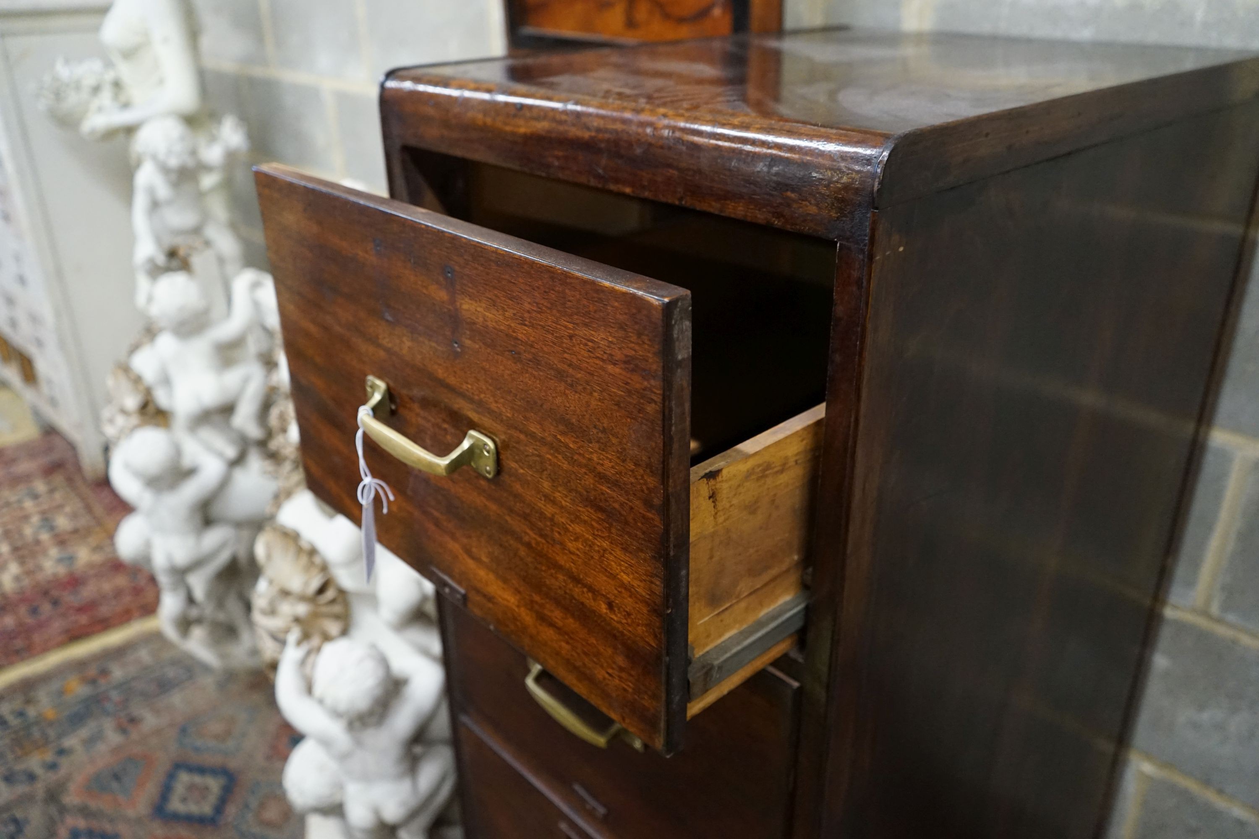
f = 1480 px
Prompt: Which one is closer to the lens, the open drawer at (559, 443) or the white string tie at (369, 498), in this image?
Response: the open drawer

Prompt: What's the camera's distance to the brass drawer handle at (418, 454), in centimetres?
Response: 100 cm

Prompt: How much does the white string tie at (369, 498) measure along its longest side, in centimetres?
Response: 13 cm

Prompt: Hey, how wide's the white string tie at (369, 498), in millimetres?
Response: 26 mm

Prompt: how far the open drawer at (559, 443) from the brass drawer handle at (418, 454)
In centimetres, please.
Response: 12 cm

